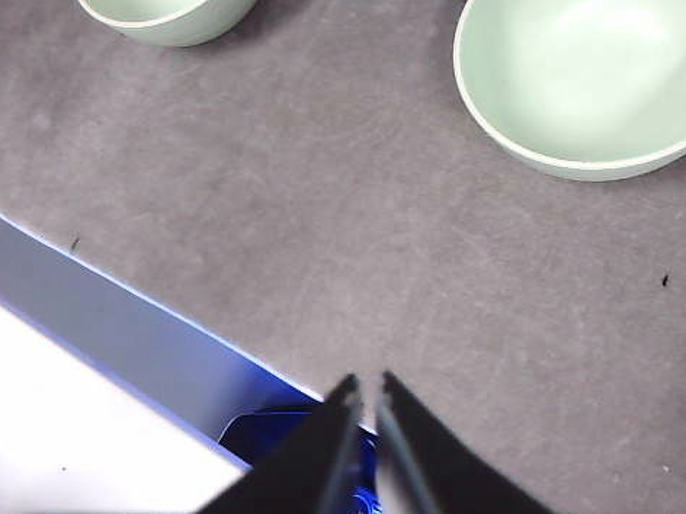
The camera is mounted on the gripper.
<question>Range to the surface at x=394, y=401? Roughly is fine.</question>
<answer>around 12 cm</answer>
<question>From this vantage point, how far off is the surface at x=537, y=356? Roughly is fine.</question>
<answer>around 31 cm</answer>
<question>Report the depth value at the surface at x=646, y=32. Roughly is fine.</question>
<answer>around 34 cm</answer>
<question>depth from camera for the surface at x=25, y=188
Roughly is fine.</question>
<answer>around 45 cm</answer>
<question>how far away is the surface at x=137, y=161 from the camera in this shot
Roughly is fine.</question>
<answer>around 43 cm</answer>
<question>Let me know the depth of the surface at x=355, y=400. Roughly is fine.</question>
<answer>around 12 cm</answer>
